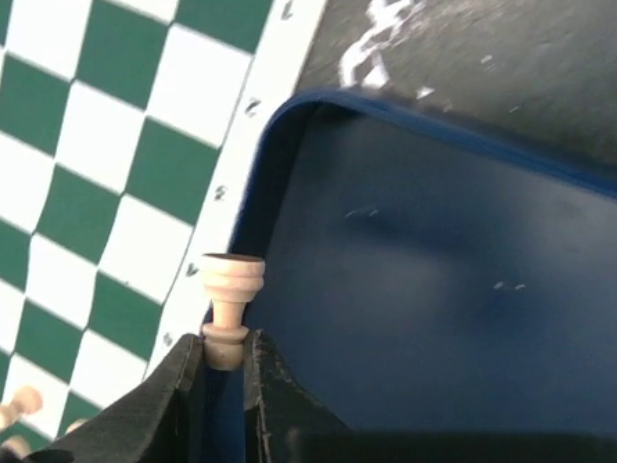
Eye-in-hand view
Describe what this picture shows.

A robot gripper holds a pale wooden chess piece near the edge of a green and white chessboard, with a dark blue tray beside it on a dark, marked surface.

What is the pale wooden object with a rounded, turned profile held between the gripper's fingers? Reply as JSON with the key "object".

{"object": "chess piece"}

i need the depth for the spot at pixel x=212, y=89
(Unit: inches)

9.3 inches.

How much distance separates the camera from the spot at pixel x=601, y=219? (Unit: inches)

8.3 inches.

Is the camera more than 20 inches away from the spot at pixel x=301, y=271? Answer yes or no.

No.

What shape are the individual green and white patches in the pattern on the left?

The patches are square.

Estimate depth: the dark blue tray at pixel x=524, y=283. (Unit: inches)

8.7 inches.

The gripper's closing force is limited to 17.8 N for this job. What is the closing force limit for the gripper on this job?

The gripper's closing force is limited to 17.8 N.

